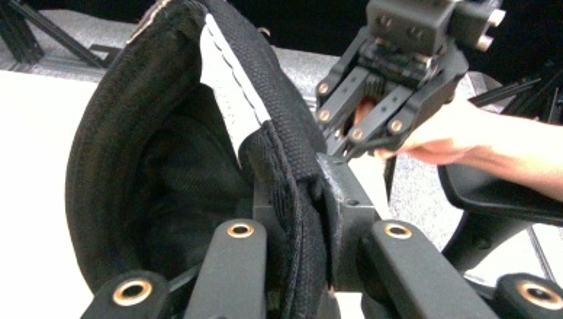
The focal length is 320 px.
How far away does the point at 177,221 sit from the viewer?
5.75 inches

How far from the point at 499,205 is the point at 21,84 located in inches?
23.55

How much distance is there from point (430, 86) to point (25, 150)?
15.71 inches

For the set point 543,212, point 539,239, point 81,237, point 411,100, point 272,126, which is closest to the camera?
point 272,126

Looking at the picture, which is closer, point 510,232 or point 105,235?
point 105,235

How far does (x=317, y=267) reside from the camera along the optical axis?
73 millimetres

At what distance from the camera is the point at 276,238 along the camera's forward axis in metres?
0.08

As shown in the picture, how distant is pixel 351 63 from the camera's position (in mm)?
223

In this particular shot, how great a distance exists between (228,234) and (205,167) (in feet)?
0.22

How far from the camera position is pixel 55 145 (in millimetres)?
343

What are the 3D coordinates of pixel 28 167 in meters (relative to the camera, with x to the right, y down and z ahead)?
(-0.268, 0.008, 0.322)

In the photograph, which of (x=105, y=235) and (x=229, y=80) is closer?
(x=229, y=80)

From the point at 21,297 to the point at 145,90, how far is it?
0.876 feet

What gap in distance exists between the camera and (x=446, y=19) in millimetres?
176

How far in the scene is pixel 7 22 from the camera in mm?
1751

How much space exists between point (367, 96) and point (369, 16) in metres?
0.05

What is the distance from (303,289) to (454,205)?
0.36m

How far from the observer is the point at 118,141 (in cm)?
10.1

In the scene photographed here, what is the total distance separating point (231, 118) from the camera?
8.4 centimetres

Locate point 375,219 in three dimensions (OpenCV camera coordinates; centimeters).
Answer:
(2.2, 1.4, 7.6)

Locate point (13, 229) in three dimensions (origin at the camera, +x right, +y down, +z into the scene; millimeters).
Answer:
(-249, 65, 282)

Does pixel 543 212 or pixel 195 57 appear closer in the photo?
pixel 195 57

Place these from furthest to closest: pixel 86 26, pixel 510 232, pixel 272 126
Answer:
pixel 86 26 → pixel 510 232 → pixel 272 126
